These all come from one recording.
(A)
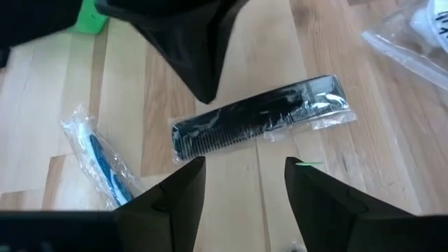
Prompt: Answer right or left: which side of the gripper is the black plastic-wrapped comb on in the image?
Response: Right.

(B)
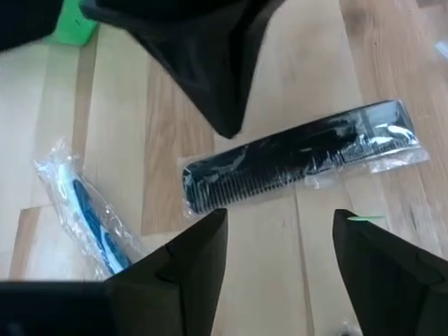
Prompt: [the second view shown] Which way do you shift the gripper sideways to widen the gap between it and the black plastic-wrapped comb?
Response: Left.

